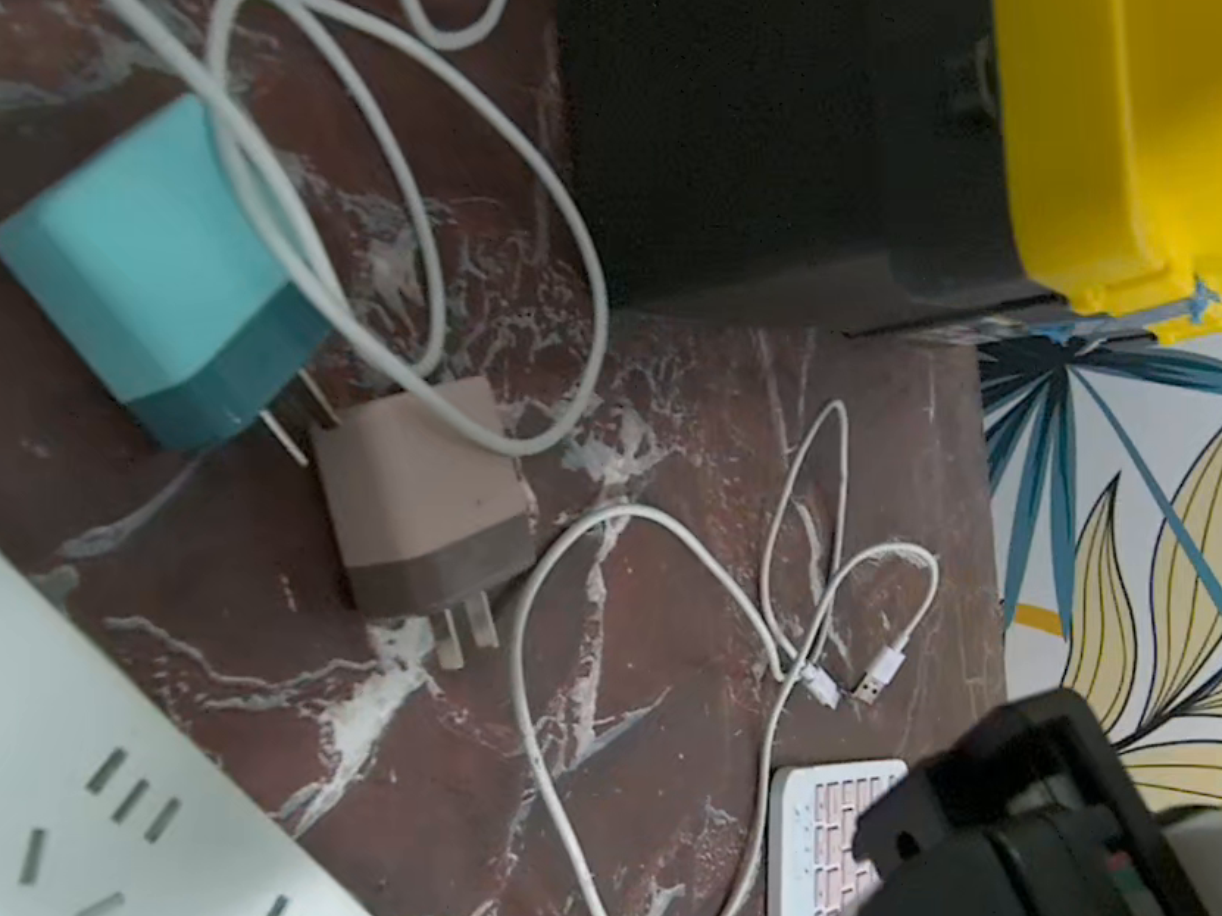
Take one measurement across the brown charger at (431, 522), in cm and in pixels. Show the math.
True size ≈ 4.7 cm
Edges: (339, 549), (533, 494)
Apparent size = √((533 - 339)² + (549 - 494)²) = 202 px
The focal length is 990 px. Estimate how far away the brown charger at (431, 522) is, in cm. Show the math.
Depth = focal length · true size / apparent size = 990 · 4.7 / 202 = 23.0 cm
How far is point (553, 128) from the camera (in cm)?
29.8
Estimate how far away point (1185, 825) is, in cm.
15.4
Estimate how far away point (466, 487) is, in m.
0.224
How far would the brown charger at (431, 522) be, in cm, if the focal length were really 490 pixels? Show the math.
Depth = focal length · true size / apparent size = 490 · 4.7 / 202 = 11.4 cm
